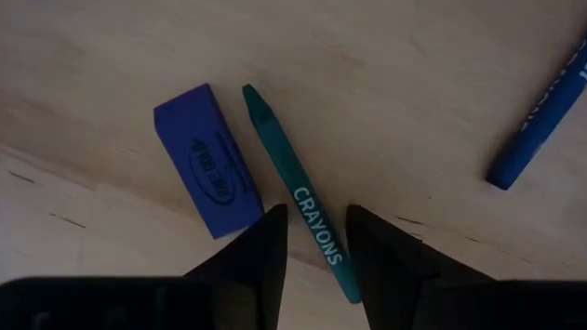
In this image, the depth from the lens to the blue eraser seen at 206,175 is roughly 10 centimetres.
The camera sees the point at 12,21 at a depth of 10 centimetres.
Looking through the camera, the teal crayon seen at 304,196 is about 10 centimetres away.
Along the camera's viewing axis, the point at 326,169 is 11 centimetres out.
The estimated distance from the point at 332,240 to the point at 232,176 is 4 centimetres.
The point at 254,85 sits 10 centimetres from the camera.
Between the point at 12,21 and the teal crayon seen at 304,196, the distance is 11 centimetres.
